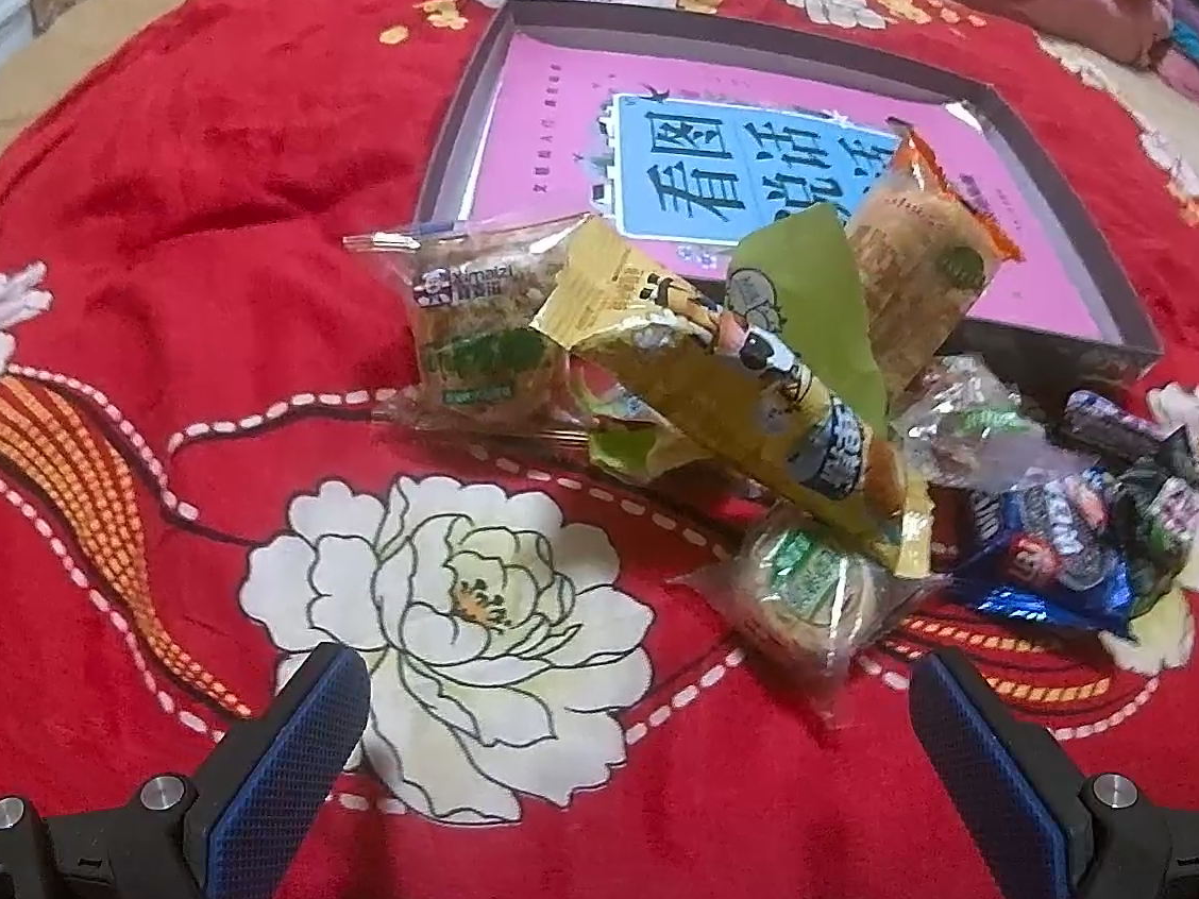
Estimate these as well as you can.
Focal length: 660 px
To fit around the yellow candy packet at (x=714, y=375), the fingers should spread 30 millimeters.
The z-distance from the camera to the red floral blanket is 151 millimeters.
